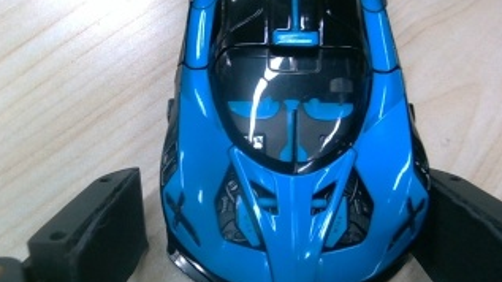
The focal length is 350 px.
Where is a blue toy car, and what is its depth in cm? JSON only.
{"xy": [295, 173], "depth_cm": 7.8}
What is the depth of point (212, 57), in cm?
8.7
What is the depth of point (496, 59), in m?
0.130
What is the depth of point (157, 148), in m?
0.116
